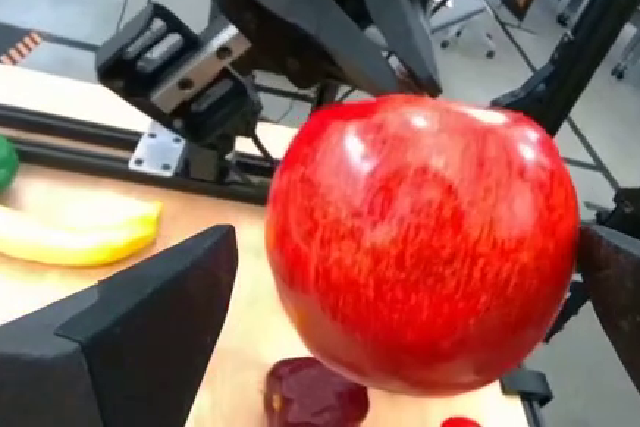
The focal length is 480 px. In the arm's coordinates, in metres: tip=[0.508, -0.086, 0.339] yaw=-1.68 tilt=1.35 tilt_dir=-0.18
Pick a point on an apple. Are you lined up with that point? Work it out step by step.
Apple: at (424, 244)
Going straight down, the gripper lands at: (406, 250)
Offset right in the image: about -0.003 m
Offset up in the image: about -0.015 m
Image right, in the arm's axes = (cos(yaw), sin(yaw)) = (cos(-1.68), sin(-1.68)) = (-0.109, -0.994)
Image up, in the arm's axes = (-sin(yaw), cos(yaw)) = (0.994, -0.109)
Move = offset right * image right + offset up * image up = -0.003 * (-0.109, -0.994) + (-0.015) * (0.994, -0.109) = (-0.015, 0.005) m
Goal = tip + move = (0.508, -0.086) + (-0.015, 0.005) = (0.493, -0.081) m
Length of the move = sqrt((-0.015)^2 + 0.005^2) = 0.016 m
Lined up (within 0.02 m)? 0.016 < 0.02, so yes
